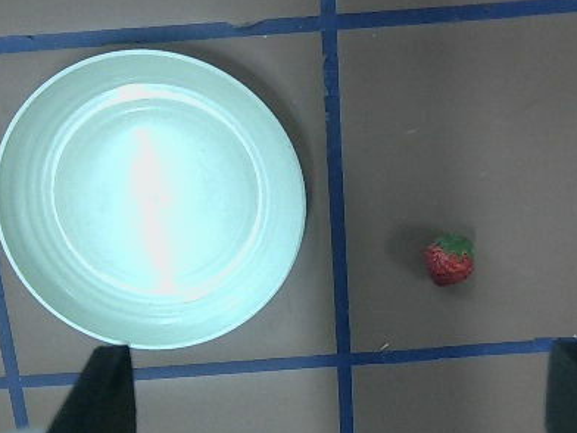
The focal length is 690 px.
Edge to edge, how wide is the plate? 19.7 cm
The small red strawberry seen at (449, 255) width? 3.1 cm
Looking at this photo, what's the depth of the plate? 45.2 cm
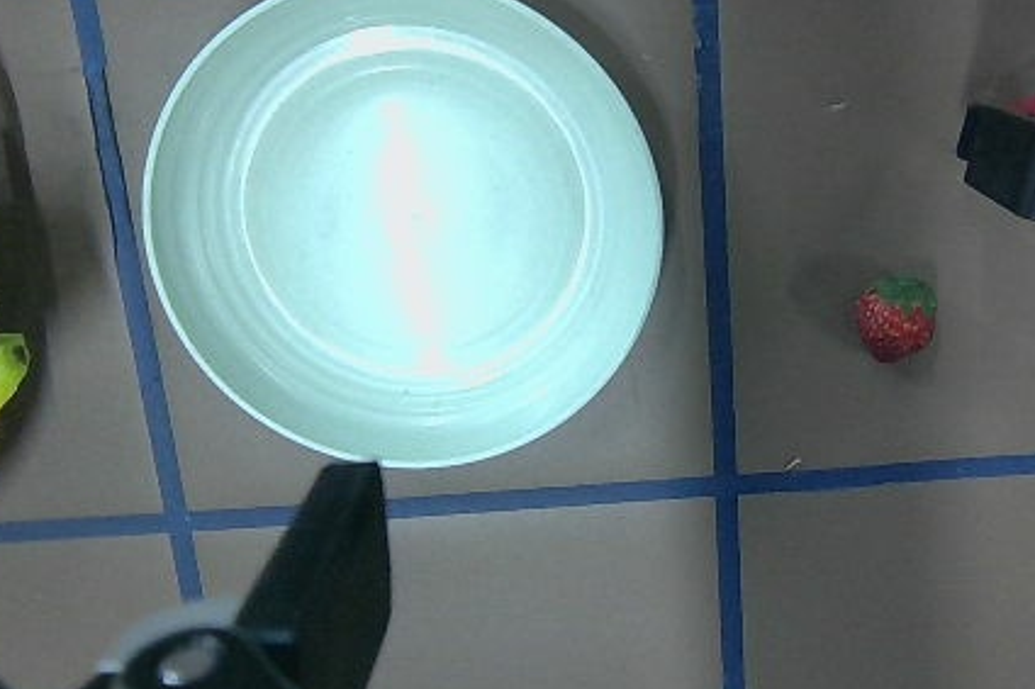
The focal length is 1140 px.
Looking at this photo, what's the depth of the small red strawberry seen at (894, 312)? 44.9 cm
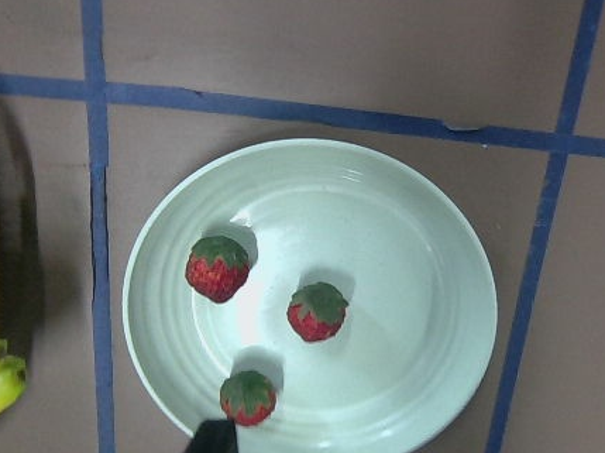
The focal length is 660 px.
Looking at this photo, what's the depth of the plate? 34.6 cm
